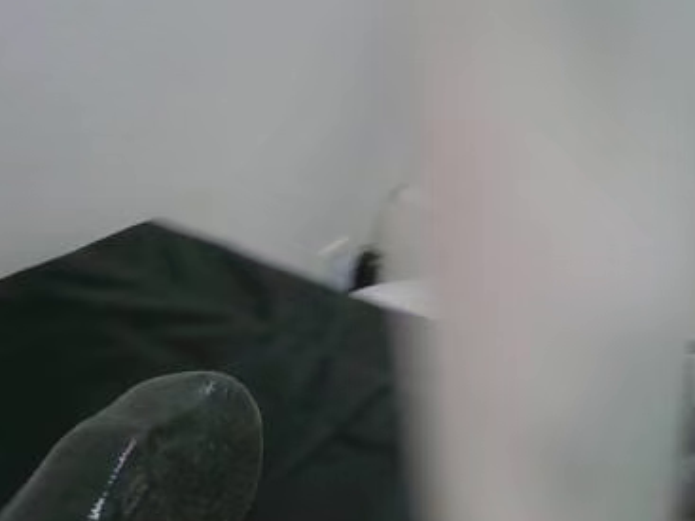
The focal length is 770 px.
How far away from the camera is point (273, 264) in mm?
746

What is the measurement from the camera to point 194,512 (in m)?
0.081

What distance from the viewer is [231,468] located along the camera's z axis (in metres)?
0.093

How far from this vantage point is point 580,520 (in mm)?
98

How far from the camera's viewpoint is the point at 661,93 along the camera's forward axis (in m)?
0.087

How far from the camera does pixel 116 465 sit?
0.233ft

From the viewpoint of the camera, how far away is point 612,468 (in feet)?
0.312

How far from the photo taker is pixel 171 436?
0.078m
